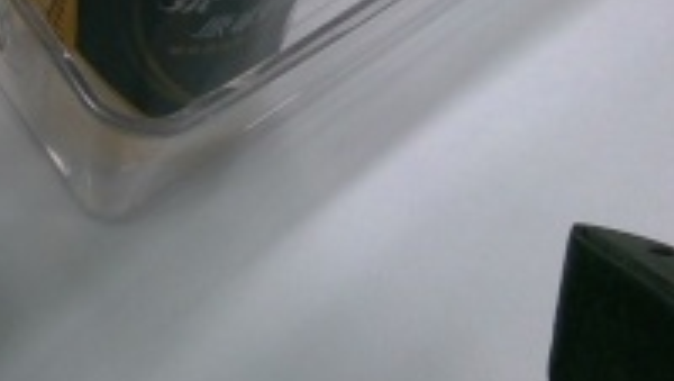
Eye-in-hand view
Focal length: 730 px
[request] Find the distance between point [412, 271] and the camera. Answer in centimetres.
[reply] Roughly 19.6 centimetres
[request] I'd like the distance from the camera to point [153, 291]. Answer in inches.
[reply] Roughly 6.7 inches
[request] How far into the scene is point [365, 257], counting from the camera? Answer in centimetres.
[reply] Roughly 19.2 centimetres
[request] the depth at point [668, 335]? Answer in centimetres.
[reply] Roughly 8.4 centimetres
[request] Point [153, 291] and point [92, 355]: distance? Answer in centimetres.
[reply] Roughly 2.1 centimetres
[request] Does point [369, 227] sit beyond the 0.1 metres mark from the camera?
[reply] Yep
